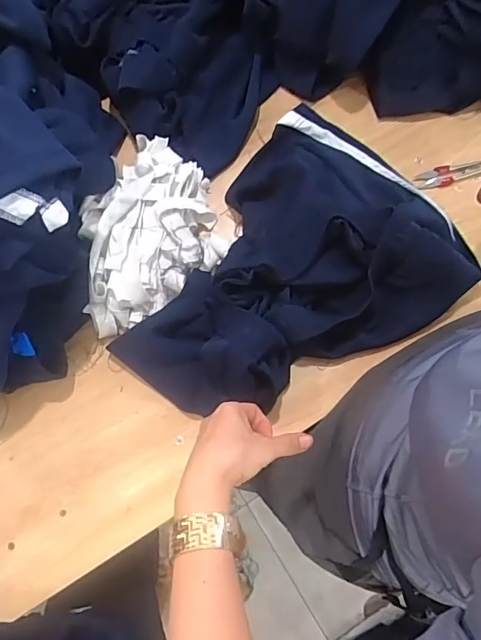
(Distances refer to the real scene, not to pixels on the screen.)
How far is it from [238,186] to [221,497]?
0.402 metres

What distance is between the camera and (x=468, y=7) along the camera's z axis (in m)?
0.561

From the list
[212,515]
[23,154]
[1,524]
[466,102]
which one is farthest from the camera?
[466,102]

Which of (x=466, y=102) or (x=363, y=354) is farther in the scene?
(x=466, y=102)

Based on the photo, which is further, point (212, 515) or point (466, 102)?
point (466, 102)

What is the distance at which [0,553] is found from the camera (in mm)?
530

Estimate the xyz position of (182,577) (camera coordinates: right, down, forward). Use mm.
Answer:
(-38, 169, 303)

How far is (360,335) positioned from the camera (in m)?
0.564

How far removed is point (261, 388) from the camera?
537mm

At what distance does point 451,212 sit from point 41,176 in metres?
0.489

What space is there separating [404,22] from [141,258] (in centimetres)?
43.5

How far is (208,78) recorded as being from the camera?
2.144 ft

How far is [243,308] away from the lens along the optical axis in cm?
53.2

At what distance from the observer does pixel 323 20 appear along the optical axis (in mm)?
610

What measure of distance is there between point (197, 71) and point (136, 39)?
8.5 cm

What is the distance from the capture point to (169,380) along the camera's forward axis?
559 millimetres

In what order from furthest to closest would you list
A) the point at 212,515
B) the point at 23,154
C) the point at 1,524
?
the point at 1,524
the point at 23,154
the point at 212,515

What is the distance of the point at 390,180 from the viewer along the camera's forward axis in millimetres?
619

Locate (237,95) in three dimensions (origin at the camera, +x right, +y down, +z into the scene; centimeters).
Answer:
(-0.4, -31.6, 66.9)

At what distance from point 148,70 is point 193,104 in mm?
74

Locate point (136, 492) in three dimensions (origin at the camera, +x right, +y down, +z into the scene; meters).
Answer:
(-0.120, 0.201, 0.542)

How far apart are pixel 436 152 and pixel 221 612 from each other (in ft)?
1.950
